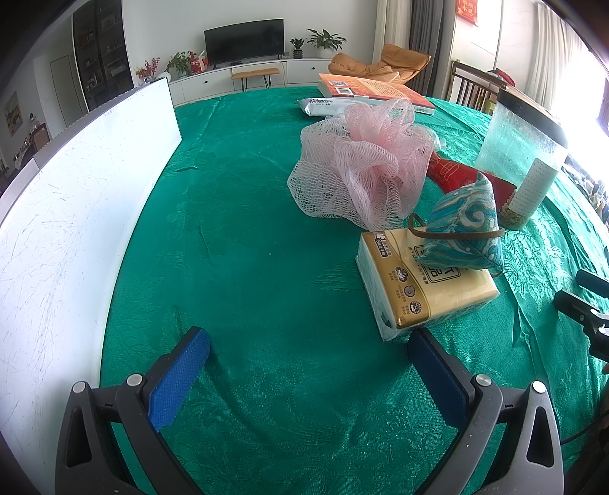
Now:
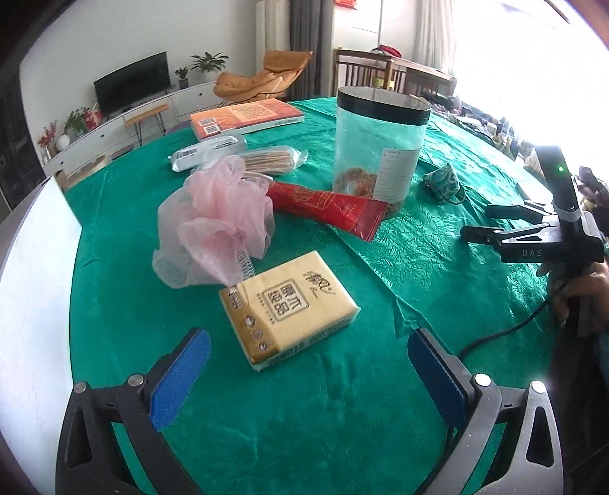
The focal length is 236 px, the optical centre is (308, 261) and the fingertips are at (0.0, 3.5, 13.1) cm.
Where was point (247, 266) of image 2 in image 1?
[394, 218]
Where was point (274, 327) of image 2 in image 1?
[427, 288]
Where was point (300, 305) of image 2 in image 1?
[452, 272]
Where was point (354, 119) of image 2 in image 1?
[512, 120]
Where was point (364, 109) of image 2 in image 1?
[524, 112]
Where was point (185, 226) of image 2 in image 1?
[348, 146]
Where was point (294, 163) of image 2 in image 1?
[437, 145]
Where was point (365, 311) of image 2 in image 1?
[492, 309]
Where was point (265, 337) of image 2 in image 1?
[417, 297]
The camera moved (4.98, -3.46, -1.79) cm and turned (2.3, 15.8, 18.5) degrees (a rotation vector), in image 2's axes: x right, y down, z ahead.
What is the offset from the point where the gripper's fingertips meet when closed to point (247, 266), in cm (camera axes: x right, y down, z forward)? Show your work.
In image 1: (394, 218)
Lens distortion: too large to triangulate
Estimated depth ≈ 15.9 cm
Right of the camera = (x - centre x) × depth / focal length = (247 - 308) × 15.9 / 236 = -4.1 cm
Down from the camera = (y - centre y) × depth / focal length = (266 - 261) × 15.9 / 236 = 0.3 cm
From the fingertips = (right, down, depth) - fingertips = (-4.1, 0.3, 15.9) - (0.0, 3.5, 13.1) = (-4.1, -3.2, 2.8) cm
Is that point where the fingertips would close? no
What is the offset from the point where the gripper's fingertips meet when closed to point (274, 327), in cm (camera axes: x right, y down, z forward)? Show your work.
In image 1: (427, 288)
Lens distortion: too large to triangulate
Estimated depth ≈ 13.1 cm
Right of the camera = (x - centre x) × depth / focal length = (274 - 308) × 13.1 / 236 = -1.9 cm
Down from the camera = (y - centre y) × depth / focal length = (327 - 261) × 13.1 / 236 = 3.7 cm
From the fingertips = (right, down, depth) - fingertips = (-1.9, 3.7, 13.1) - (0.0, 3.5, 13.1) = (-1.9, 0.2, 0.0) cm
Is that point where the fingertips would close? yes
